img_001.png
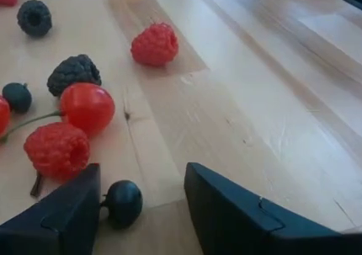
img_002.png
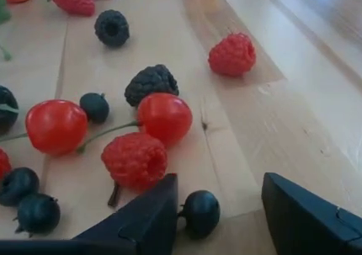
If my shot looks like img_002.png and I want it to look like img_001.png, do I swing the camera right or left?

right

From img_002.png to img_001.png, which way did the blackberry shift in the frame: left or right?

left

